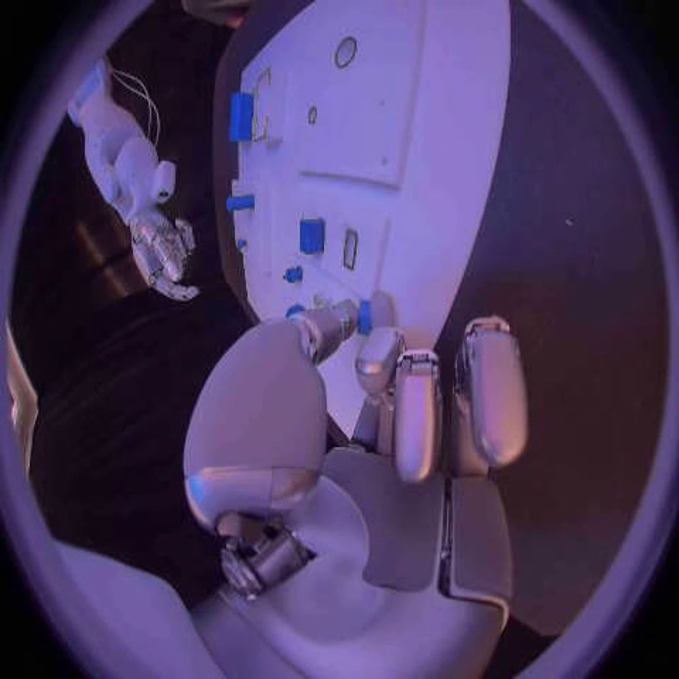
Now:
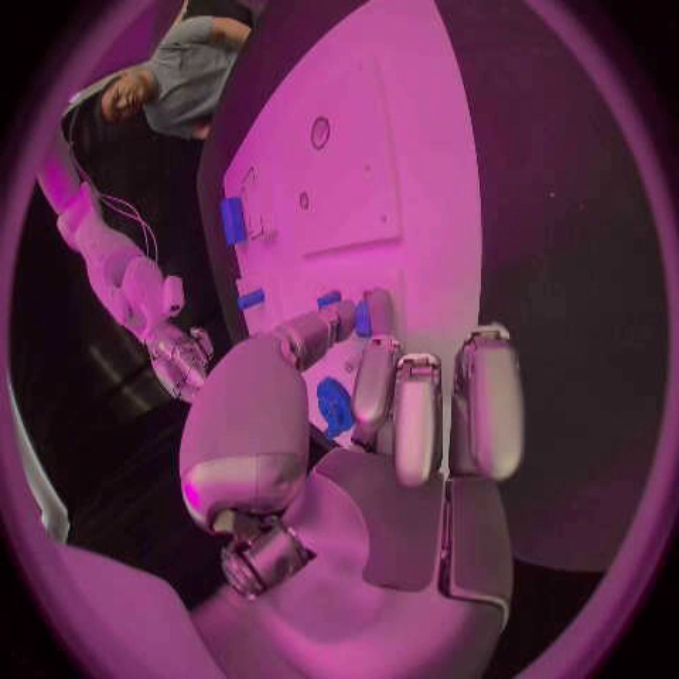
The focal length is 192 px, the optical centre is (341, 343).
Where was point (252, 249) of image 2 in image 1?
[254, 152]
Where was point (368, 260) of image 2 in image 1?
[360, 199]
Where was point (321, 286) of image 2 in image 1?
[310, 210]
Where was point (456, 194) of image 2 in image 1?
[467, 168]
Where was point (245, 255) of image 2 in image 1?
[246, 156]
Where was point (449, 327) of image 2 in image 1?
[422, 298]
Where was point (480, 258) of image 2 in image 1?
[473, 244]
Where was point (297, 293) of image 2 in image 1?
[286, 209]
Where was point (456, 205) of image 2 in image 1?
[464, 179]
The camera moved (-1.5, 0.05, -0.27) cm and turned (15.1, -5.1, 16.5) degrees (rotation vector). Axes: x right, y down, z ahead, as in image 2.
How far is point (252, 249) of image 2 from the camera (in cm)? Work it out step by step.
Match in image 1: (254, 152)
Lens distortion: too large to triangulate
Depth by eye: about 27.7 cm
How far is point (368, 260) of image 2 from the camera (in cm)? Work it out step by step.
Match in image 1: (360, 199)
Lens distortion: too large to triangulate
Depth by eye: about 14.3 cm
